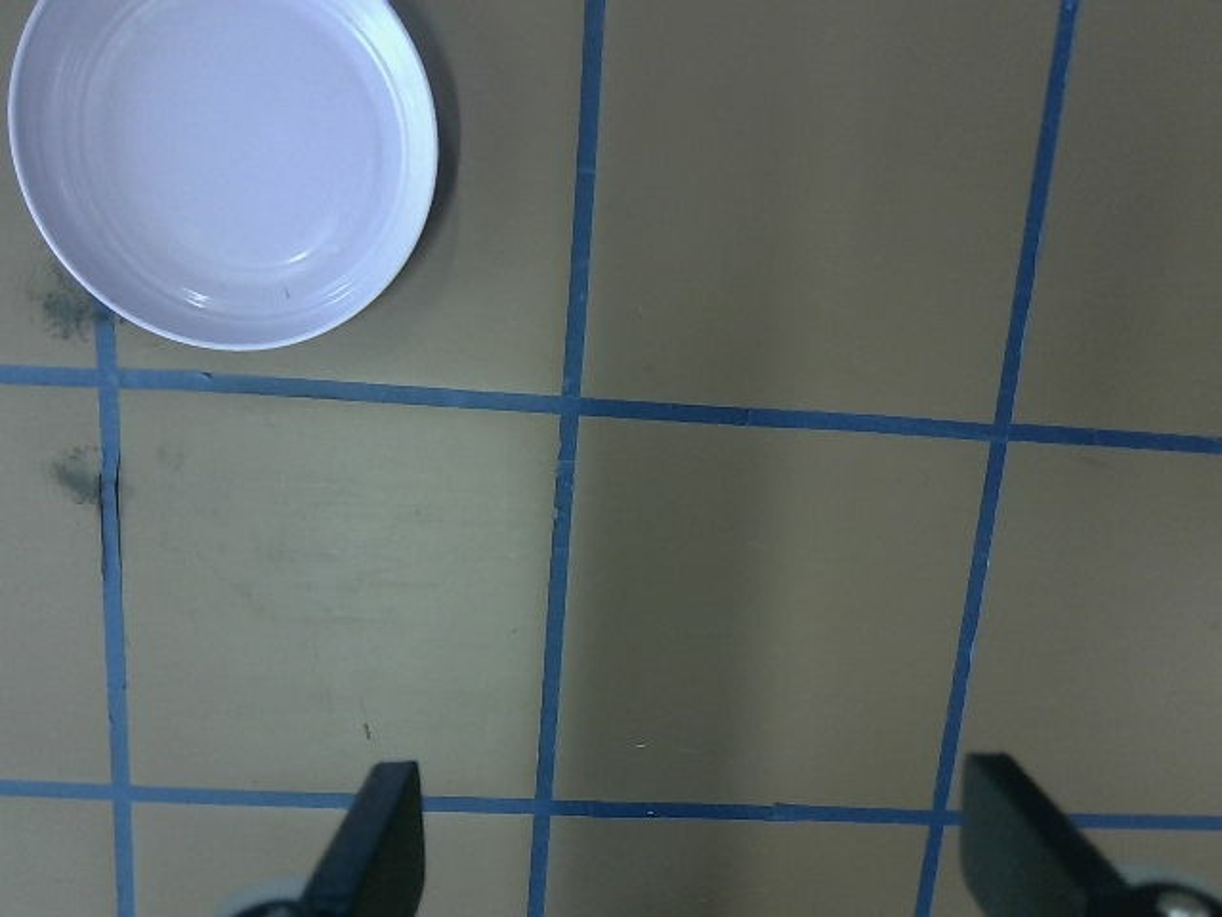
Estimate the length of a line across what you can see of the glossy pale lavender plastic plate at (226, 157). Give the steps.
Physical size ≈ 19.3 cm
Edges: (18, 174), (434, 174)
Apparent size = 434 − 18 = 416 px
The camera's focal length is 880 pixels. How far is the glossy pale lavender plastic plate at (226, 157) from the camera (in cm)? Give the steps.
Depth = focal length × physical size / apparent size = 880 × 19.3 / 416 = 40.8 cm
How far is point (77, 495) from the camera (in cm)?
46.7
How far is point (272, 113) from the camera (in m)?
0.435
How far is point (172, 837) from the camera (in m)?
0.508
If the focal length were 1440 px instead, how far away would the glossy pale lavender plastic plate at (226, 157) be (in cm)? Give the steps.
Depth = focal length × physical size / apparent size = 1440 × 19.3 / 416 = 66.8 cm
